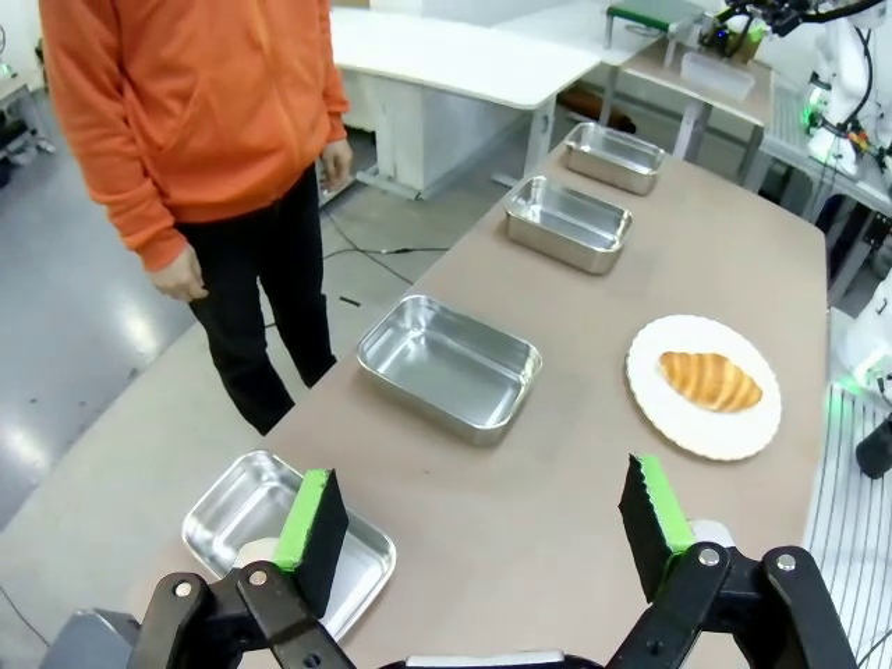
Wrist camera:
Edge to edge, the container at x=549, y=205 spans 18.9 centimetres.
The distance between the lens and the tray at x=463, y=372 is 58.7 centimetres.
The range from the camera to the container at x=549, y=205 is 80.3 centimetres.
